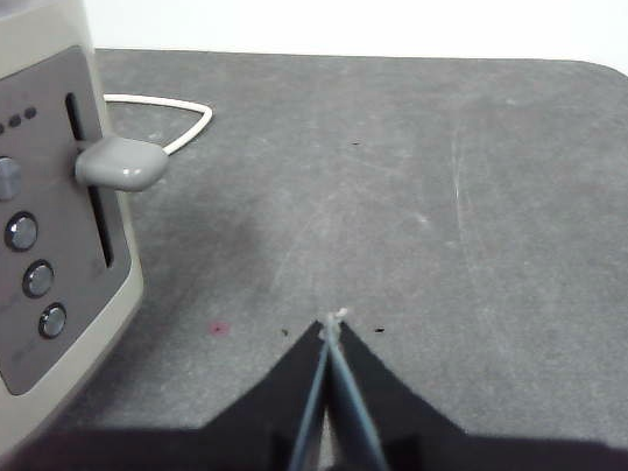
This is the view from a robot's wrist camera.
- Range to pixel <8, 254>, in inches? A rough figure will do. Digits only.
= 7
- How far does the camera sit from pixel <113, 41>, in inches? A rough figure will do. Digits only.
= 29
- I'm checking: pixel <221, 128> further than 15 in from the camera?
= yes
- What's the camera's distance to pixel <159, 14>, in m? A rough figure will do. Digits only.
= 0.71
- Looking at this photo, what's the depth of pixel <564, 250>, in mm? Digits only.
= 360
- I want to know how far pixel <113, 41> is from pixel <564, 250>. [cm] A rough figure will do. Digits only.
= 64
